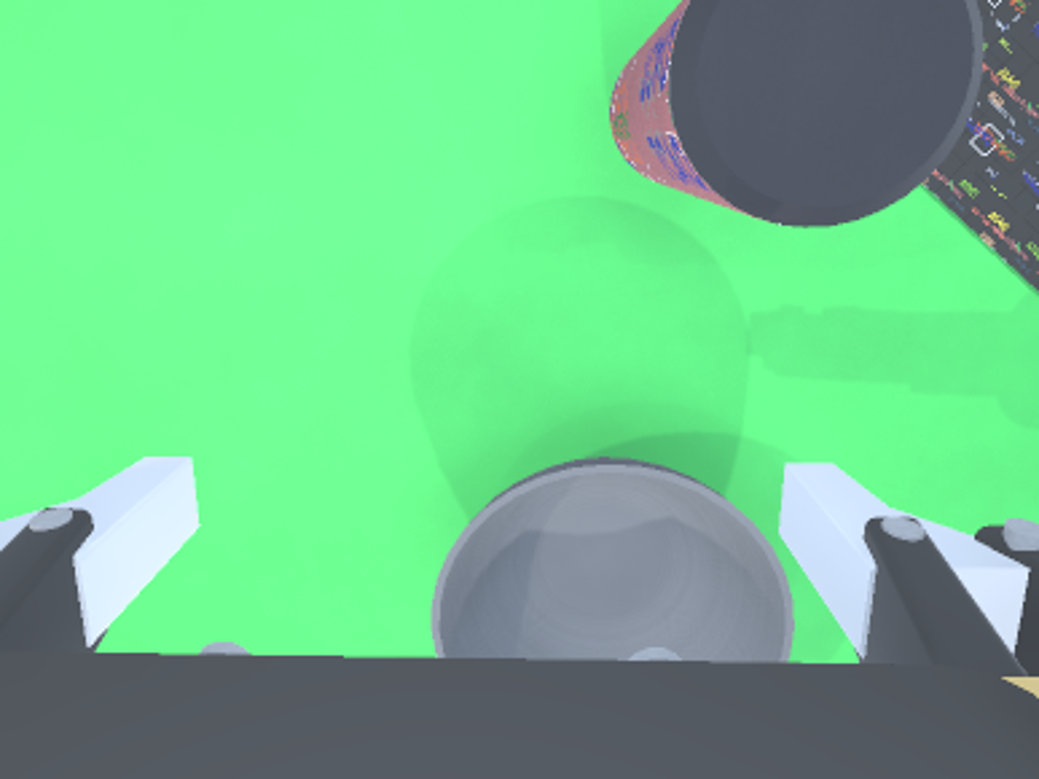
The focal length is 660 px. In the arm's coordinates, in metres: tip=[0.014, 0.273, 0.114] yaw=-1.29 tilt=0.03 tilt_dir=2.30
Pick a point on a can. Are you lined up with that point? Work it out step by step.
Can: at (809, 71)
Going straight down, the gripper lands at: (525, 291)
Error right in the picture ≈ 0.053 m
Error up in the picture ≈ 0.067 m
Picture right, in the arm's axes = (cos(yaw), sin(yaw)) = (cos(-1.29), sin(-1.29)) = (0.277, -0.961)
Picture up, in the arm's axes = (-sin(yaw), cos(yaw)) = (0.961, 0.277)
Move = error right · picture right + error up · picture up = 0.053 · (0.277, -0.961) + 0.067 · (0.961, 0.277) = (0.079, -0.032) m
Goal = tip + move = (0.014, 0.273) + (0.079, -0.032) = (0.093, 0.241) m
Distance to move = √(0.079² + (-0.032)²) = 0.085 m
Lined up (within 0.02 m)? 0.085 ≥ 0.02, so no
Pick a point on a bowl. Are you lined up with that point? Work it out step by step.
Bowl: at (613, 570)
Going straight down, the gripper lands at: (525, 291)
Error right in the picture ≈ 0.037 m
Error up in the picture ≈ -0.120 m
Picture right, in the arm's axes = (cos(yaw), sin(yaw)) = (cos(-1.29), sin(-1.29)) = (0.277, -0.961)
Picture up, in the arm's axes = (-sin(yaw), cos(yaw)) = (0.961, 0.277)
Move = error right · picture right + error up · picture up = 0.037 · (0.277, -0.961) + (-0.120) · (0.961, 0.277) = (-0.105, -0.069) m
Goal = tip + move = (0.014, 0.273) + (-0.105, -0.069) = (-0.091, 0.204) m
Distance to move = √((-0.105)² + (-0.069)²) = 0.126 m
Lined up (within 0.02 m)? 0.126 ≥ 0.02, so no
